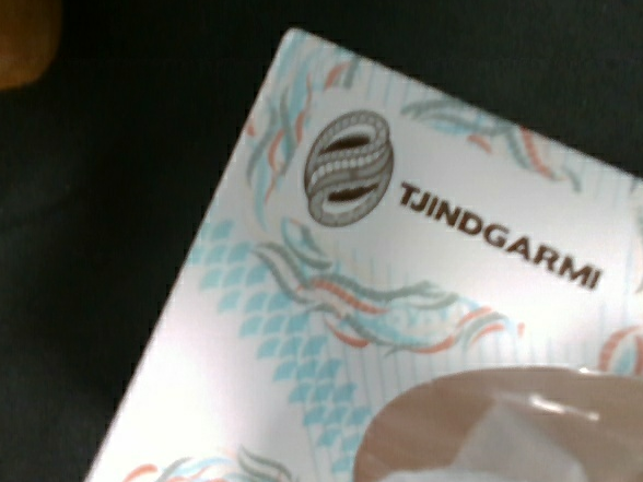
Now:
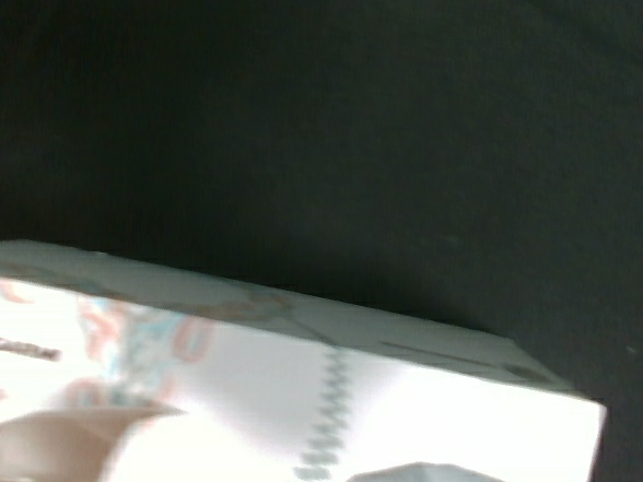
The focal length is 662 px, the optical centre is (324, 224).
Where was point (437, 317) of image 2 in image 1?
out of view
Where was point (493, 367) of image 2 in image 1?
out of view
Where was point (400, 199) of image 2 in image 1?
out of view
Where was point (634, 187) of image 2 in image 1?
out of view
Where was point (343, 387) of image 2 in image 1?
out of view
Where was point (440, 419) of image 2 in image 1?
out of view
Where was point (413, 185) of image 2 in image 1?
out of view
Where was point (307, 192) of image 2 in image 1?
out of view
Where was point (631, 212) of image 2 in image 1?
out of view
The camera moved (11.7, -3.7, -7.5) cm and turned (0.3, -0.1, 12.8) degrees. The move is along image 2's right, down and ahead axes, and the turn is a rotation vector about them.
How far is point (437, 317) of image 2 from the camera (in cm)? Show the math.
Match in image 1: out of view, so can't triangulate
Depth ≈ 27.6 cm
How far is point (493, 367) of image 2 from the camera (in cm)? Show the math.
Match in image 1: out of view, so can't triangulate
Depth ≈ 20.0 cm
